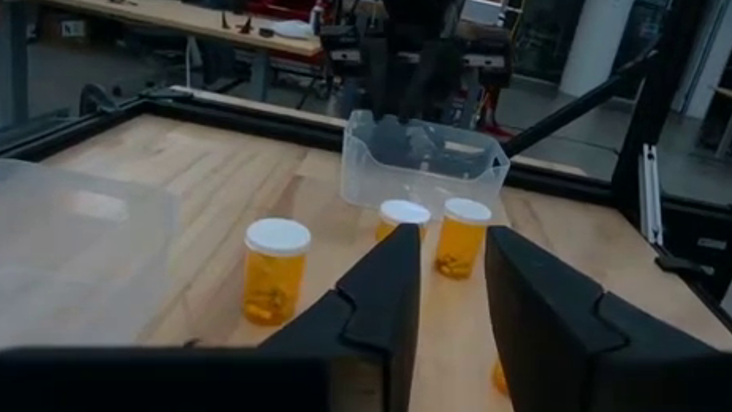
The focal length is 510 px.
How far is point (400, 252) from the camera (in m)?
0.09
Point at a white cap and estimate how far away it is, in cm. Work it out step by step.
Position in the image: (276, 235)
Endpoints: (246, 237), (309, 237)
Apparent size = 309 - 246 = 63 px
Real size ≈ 4.4 cm
Distance = focal length * real size / apparent size = 510 * 4.4 / 63 = 35.6 cm
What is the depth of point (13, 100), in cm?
223.1
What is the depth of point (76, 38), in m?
3.54
